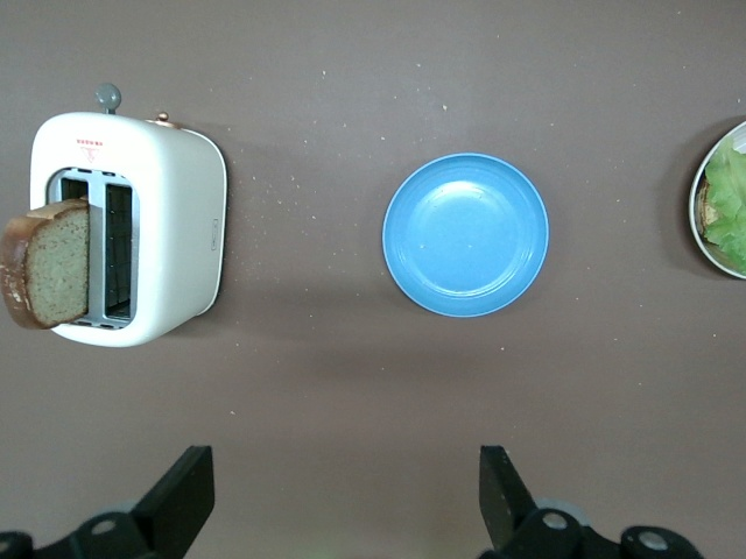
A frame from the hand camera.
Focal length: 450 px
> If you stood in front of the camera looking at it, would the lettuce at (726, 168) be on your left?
yes
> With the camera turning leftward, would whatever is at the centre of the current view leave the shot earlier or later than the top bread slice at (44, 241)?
earlier
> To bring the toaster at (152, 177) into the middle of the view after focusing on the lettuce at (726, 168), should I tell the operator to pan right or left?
left
